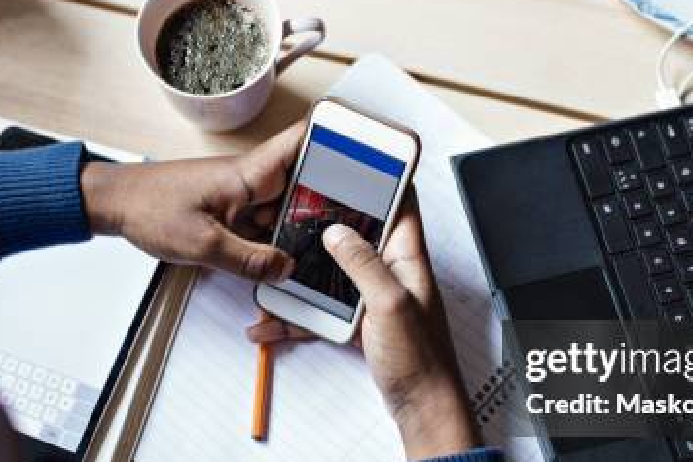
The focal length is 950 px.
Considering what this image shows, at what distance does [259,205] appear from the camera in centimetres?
73

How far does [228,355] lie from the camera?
0.71m

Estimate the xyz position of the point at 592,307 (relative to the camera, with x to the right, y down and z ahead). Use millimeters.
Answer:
(182, 56, 695)

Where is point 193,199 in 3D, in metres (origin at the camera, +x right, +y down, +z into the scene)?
(-0.11, -0.02, 0.69)

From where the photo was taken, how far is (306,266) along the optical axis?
2.32 feet

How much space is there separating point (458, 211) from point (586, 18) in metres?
0.20

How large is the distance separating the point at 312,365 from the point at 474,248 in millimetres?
153

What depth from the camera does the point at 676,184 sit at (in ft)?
2.32

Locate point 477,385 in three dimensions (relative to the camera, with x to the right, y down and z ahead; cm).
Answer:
(10, 12, 71)

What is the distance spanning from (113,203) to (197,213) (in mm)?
64

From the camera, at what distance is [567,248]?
709 millimetres

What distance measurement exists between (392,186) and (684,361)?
0.25 meters

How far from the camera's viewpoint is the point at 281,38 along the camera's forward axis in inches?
27.8

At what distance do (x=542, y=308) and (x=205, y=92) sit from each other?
0.30m

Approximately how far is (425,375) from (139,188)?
0.81ft

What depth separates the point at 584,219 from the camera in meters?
0.71

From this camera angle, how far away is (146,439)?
0.69 m

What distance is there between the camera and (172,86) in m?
0.69
